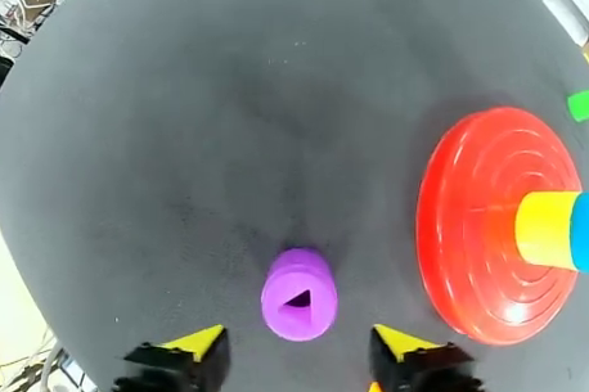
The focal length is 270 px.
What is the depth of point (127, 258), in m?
0.15
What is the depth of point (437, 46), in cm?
14.6
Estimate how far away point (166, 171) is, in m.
0.15
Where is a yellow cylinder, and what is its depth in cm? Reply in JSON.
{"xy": [543, 229], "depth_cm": 11.0}
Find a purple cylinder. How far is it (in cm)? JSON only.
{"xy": [300, 296], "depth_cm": 10.4}
